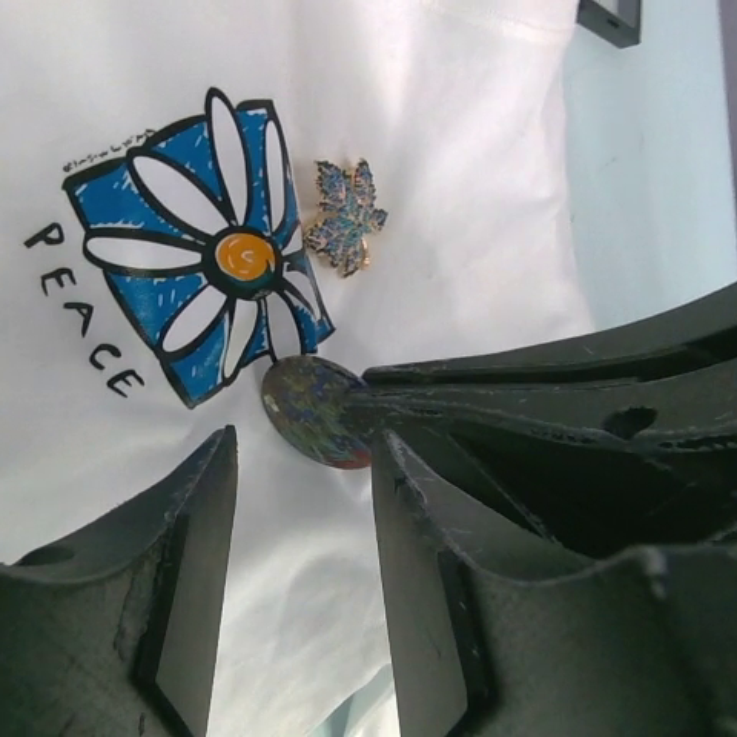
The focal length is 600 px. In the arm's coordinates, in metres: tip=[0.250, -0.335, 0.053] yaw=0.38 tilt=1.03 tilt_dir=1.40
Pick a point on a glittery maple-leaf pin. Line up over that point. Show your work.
Glittery maple-leaf pin: pixel (346, 215)
Going straight down, the gripper lands at: (219, 427)
Gap right in the image ≈ 0.048 m
Gap up in the image ≈ 0.067 m
Image right, in the arm's axes = (cos(yaw), sin(yaw)) = (cos(0.38), sin(0.38)) = (0.929, 0.371)
Image up, in the arm's axes = (-sin(yaw), cos(yaw)) = (-0.371, 0.929)
Move = gap right · image right + gap up · image up = 0.048 · (0.929, 0.371) + 0.067 · (-0.371, 0.929) = (0.020, 0.080) m
Goal = tip + move = (0.250, -0.335) + (0.020, 0.080) = (0.270, -0.255) m
Distance to move = √(0.020² + 0.080²) = 0.082 m
Lined up already (within 0.02 m)? 0.082 ≥ 0.02, so no
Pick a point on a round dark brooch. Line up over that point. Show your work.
Round dark brooch: pixel (313, 410)
Going straight down, the gripper lands at: (219, 427)
Gap right in the image ≈ 0.017 m
Gap up in the image ≈ 0.005 m
Image right, in the arm's axes = (cos(yaw), sin(yaw)) = (cos(0.38), sin(0.38)) = (0.929, 0.371)
Image up, in the arm's axes = (-sin(yaw), cos(yaw)) = (-0.371, 0.929)
Move = gap right · image right + gap up · image up = 0.017 · (0.929, 0.371) + 0.005 · (-0.371, 0.929) = (0.014, 0.011) m
Goal = tip + move = (0.250, -0.335) + (0.014, 0.011) = (0.264, -0.324) m
Distance to move = √(0.014² + 0.011²) = 0.018 m
Lined up already (within 0.02 m)? 0.018 < 0.02, so yes
